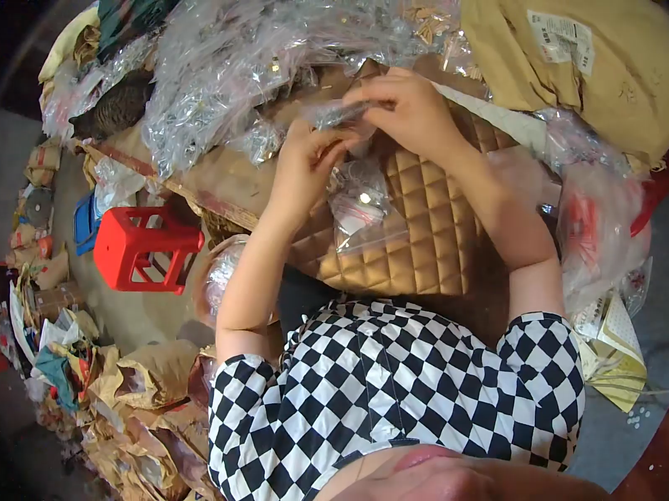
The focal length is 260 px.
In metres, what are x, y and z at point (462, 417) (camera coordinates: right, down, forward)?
(0.116, 0.158, 0.180)

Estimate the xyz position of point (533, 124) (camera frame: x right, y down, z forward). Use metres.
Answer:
(0.384, -0.257, 0.348)

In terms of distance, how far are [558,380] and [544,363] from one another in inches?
1.05

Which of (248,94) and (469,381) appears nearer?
(469,381)

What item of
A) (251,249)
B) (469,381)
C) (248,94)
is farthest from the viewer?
(248,94)

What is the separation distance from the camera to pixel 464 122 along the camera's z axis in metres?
0.38

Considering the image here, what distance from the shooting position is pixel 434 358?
259 mm

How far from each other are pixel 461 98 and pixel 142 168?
796 mm

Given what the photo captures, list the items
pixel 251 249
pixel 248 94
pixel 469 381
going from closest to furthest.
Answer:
pixel 469 381, pixel 251 249, pixel 248 94

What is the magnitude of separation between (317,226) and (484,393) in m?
0.35

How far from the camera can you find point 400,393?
234mm

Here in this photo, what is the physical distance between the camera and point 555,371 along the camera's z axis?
0.16m

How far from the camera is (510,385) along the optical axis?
0.18 meters

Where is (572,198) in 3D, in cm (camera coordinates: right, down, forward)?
(43.8, -10.4, 31.8)

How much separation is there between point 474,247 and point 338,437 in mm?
358

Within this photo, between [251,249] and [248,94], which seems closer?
[251,249]

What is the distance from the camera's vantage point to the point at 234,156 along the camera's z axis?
1.573ft

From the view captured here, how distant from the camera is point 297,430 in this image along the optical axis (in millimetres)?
205

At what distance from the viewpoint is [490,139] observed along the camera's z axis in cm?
37.9

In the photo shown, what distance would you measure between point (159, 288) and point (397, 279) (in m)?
1.30

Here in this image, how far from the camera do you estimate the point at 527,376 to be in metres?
0.18

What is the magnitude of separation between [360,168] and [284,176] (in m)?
0.17
